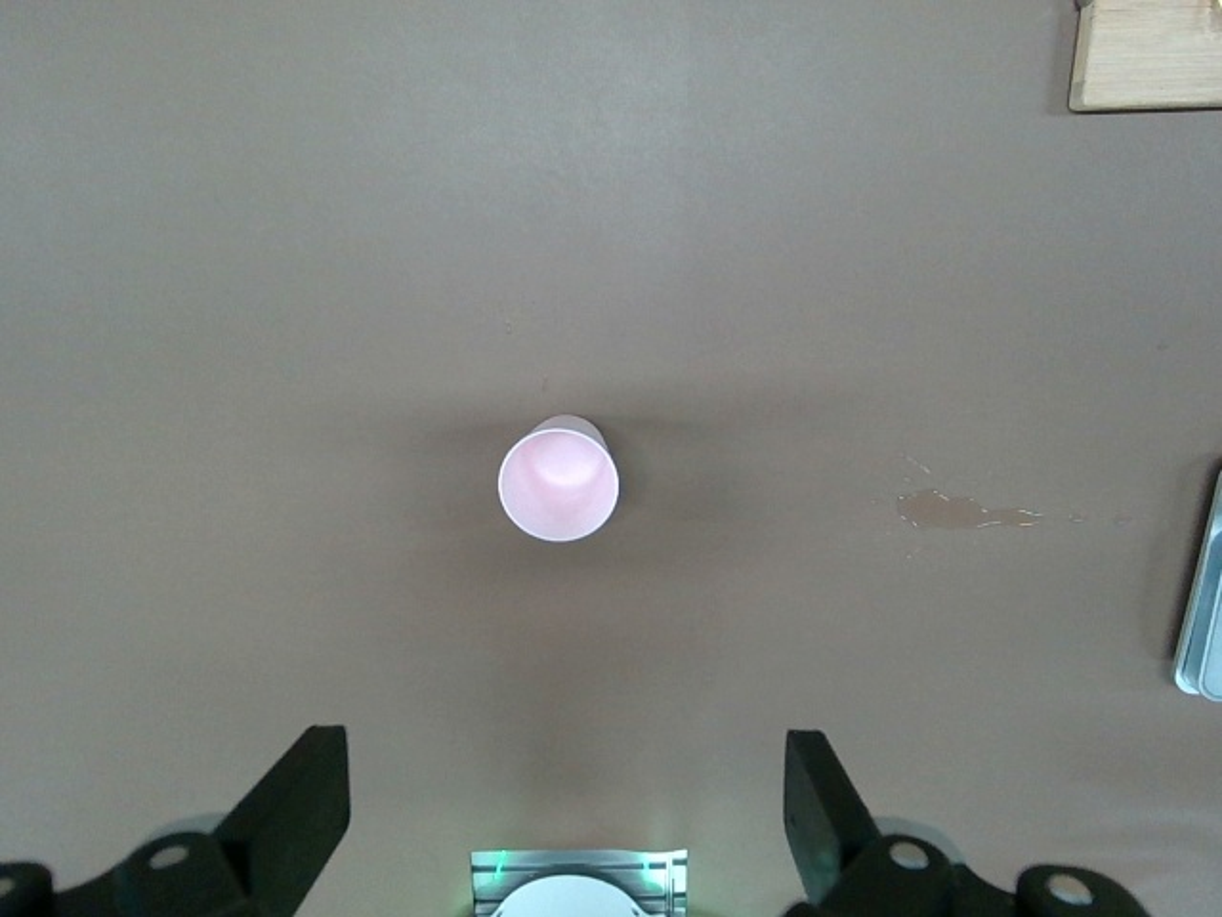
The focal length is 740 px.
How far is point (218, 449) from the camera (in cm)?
54.9
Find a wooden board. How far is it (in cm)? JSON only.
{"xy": [1148, 52], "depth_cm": 46.7}
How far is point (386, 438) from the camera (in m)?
0.547
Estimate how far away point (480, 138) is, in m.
0.486
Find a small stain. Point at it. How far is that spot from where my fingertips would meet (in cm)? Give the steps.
Where the fingertips would meet: at (570, 746), depth ≈ 16.4 cm
Small stain: at (927, 507), depth ≈ 56.5 cm
Forward = object depth - fingertip depth = 56.5 - 16.4 = 40.1 cm
Right of the fingertips ≈ 24.8 cm
Down from the fingertips ≈ -3.1 cm
Straight-line distance = √(forward² + right² + down²) = √(40.1² + 24.8² + (-3.1)²) = 47.3 cm
